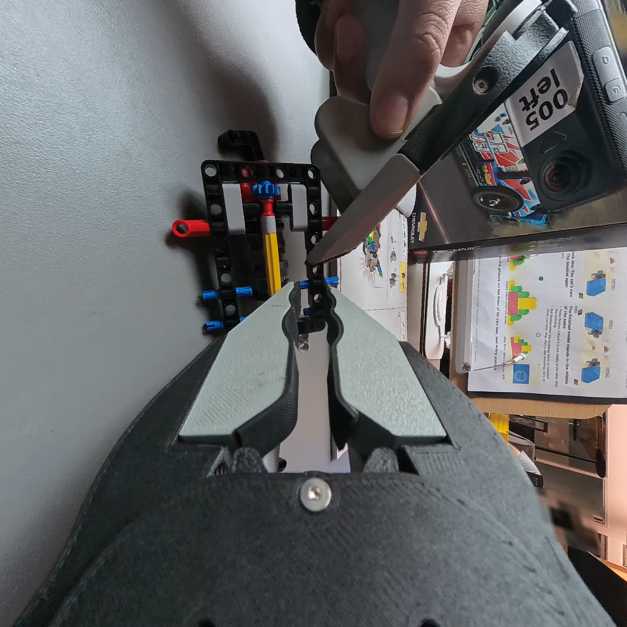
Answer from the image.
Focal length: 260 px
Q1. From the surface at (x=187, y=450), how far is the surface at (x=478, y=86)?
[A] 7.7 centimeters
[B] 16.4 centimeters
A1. [B] 16.4 centimeters

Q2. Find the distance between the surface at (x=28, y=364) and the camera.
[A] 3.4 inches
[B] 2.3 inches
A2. [A] 3.4 inches

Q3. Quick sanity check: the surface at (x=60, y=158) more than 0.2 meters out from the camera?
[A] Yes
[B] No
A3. [B] No

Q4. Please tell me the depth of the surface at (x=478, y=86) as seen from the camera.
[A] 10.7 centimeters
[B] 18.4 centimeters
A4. [A] 10.7 centimeters

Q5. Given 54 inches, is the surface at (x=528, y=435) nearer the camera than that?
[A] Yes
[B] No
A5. [B] No

